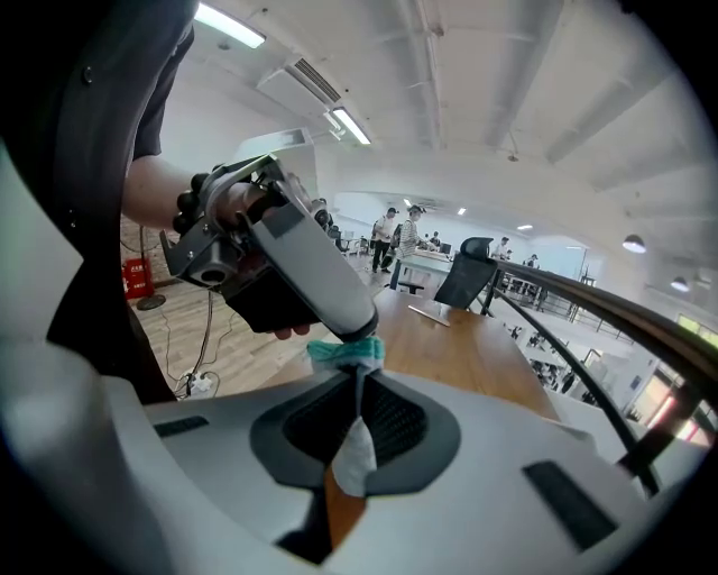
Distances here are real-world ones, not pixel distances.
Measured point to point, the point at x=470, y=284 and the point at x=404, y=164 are 13 ft apart.
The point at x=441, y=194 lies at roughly 12 ft from the camera.
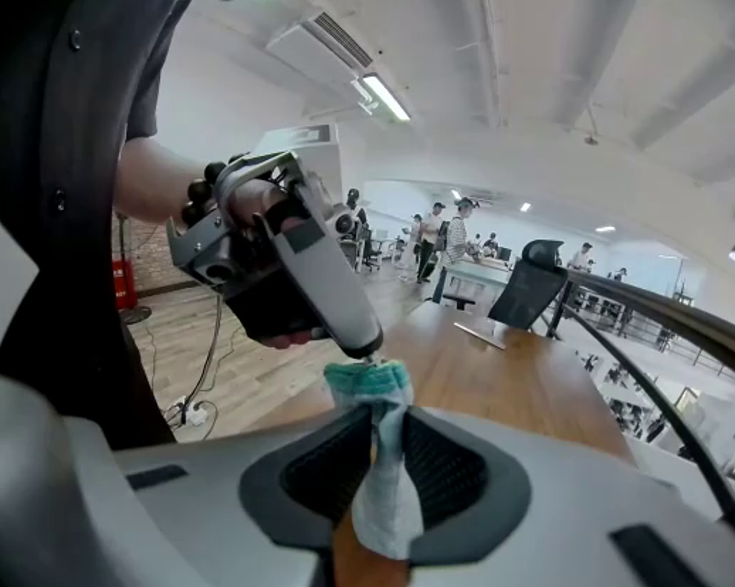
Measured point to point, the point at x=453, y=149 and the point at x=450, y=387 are 15 ft apart.
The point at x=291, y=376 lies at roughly 5 ft from the camera.
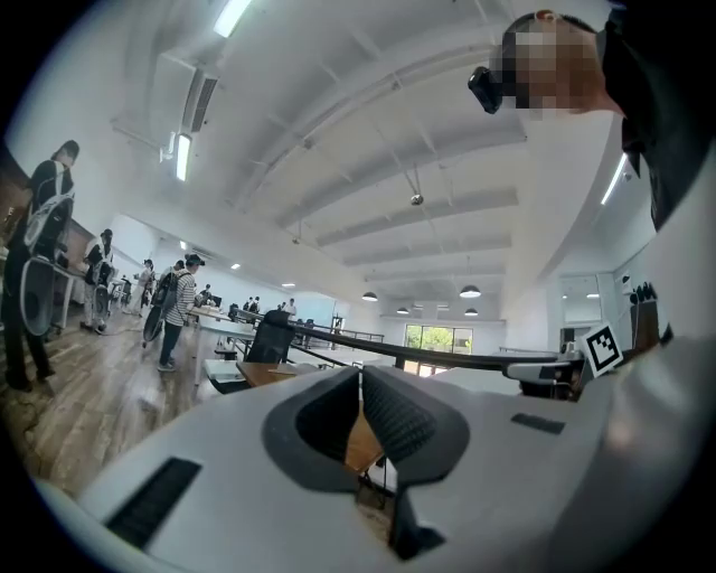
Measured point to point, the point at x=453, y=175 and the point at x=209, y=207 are 17 ft apart.
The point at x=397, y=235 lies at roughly 15 ft from the camera.
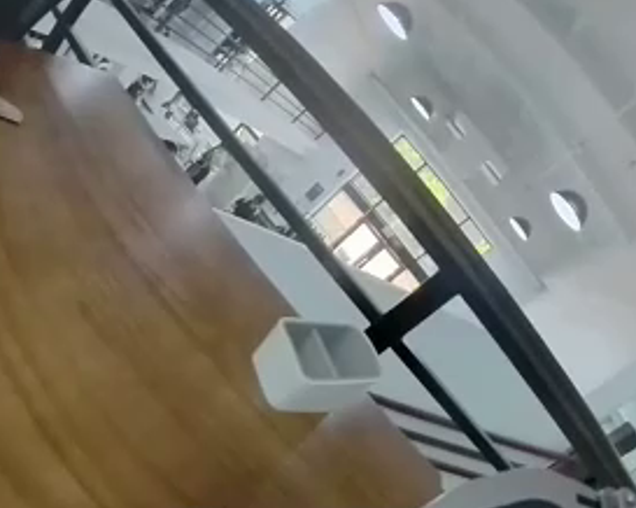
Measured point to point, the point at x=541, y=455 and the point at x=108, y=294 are 9 ft apart.
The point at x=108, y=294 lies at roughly 1 ft from the camera.
